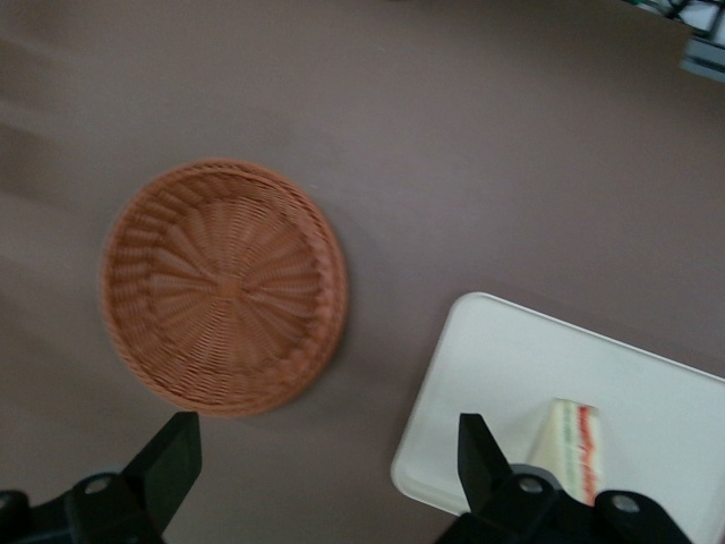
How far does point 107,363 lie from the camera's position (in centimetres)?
57.2

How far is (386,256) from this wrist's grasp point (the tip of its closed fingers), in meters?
0.378

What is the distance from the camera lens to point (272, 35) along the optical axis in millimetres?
535

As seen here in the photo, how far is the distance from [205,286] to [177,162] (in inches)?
6.34

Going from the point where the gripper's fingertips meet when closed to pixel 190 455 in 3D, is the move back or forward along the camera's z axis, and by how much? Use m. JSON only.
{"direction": "back", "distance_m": 0.023}

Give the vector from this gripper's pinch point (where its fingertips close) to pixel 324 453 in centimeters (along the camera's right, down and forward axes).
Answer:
(-3.9, 16.8, 38.5)

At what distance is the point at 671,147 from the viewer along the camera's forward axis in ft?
1.627

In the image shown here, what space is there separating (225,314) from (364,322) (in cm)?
17.1

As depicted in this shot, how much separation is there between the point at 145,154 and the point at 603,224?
0.566m

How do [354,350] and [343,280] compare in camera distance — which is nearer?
[343,280]

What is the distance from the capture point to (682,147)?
1.623ft

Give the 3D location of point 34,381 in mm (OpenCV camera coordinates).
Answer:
(-442, 138, 583)

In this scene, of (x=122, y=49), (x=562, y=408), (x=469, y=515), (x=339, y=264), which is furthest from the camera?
(x=122, y=49)

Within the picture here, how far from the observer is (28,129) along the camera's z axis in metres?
0.570

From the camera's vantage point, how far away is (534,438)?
52.3 centimetres

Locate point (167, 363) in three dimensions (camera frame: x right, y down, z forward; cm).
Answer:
(-24.2, 10.4, 53.3)

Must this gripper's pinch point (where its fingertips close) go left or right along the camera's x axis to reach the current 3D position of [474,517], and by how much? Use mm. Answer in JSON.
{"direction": "right", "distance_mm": 34}

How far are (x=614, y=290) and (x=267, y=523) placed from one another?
1.685 ft

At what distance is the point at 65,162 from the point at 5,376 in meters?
0.298

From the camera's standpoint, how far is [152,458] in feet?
0.383

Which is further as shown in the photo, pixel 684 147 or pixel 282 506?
pixel 282 506

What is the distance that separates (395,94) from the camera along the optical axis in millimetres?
523

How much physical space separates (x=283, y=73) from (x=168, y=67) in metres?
0.149

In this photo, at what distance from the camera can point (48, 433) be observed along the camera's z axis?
1.915 ft

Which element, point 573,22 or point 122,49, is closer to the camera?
point 573,22

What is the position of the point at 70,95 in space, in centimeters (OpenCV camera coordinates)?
(-38.0, -23.5, 56.3)

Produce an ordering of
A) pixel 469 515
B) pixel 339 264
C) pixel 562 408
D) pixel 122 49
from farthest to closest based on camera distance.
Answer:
pixel 122 49, pixel 562 408, pixel 339 264, pixel 469 515
